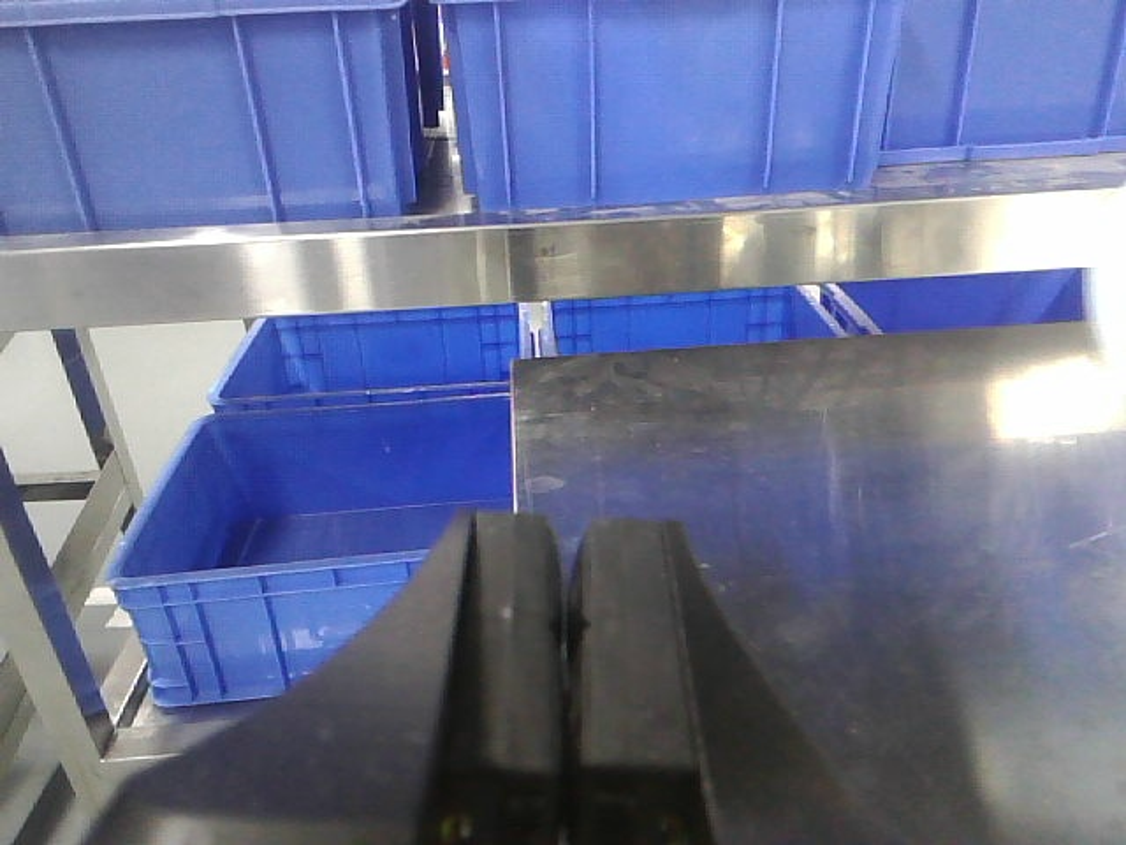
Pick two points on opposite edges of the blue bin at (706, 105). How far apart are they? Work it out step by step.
Real span ≈ 31.5 cm
Endpoints: (456, 105), (885, 105)
Span in pixels = 885 − 456 = 429 px
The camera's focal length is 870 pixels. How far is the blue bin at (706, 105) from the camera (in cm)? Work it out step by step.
Depth = focal length × real span ÷ span in pixels = 870 × 31.5 ÷ 429 = 63.9 cm
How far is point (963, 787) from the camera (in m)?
0.314
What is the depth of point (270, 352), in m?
1.383
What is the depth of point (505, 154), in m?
0.641
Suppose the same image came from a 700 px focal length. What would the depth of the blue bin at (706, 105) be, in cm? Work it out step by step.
Depth = focal length × real span ÷ span in pixels = 700 × 31.5 ÷ 429 = 51.4 cm
